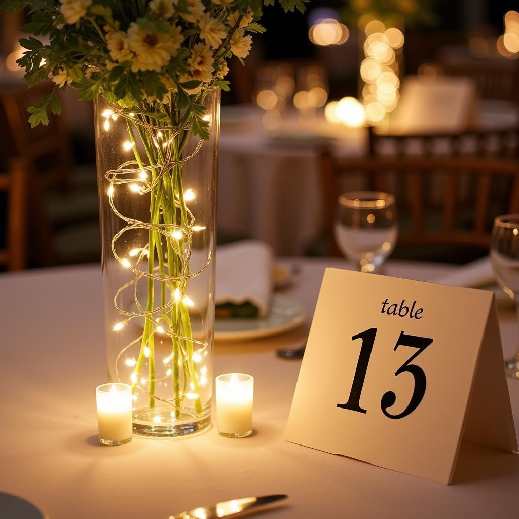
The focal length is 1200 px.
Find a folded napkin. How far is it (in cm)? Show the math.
Location: (243, 279)
Edge pixels: (240, 317), (247, 239)
Span in pixels = sqrt((247 - 240)**2 + (317 - 239)**2) = 78 px
Actual span ~ 10.3 cm
Distance = focal length * actual span / span in pixels = 1200 * 10.3 / 78 = 158.5 cm
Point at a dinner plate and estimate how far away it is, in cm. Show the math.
Location: (263, 326)
Edge pixels: (214, 335), (305, 309)
Span in pixels = sqrt((305 - 214)**2 + (335 - 309)**2) = 95 px
Actual span ~ 12.0 cm
Distance = focal length * actual span / span in pixels = 1200 * 12.0 / 95 = 151.6 cm
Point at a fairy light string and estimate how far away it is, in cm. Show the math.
Location: (169, 263)
Edge pixels: (143, 110), (176, 416)
Span in pixels = sqrt((176 - 143)**2 + (416 - 110)**2) = 308 px
Actual span ~ 30.7 cm
Distance = focal length * actual span / span in pixels = 1200 * 30.7 / 308 = 119.6 cm
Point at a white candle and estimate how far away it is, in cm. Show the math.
Location: (234, 404)
Edge pixels: (234, 373), (234, 437)
Span in pixels = 437 - 373 = 64 px
Actual span ~ 6.5 cm
Distance = focal length * actual span / span in pixels = 1200 * 6.5 / 64 = 121.9 cm
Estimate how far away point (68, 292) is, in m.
1.70
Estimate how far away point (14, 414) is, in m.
1.27
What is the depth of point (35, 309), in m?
1.61
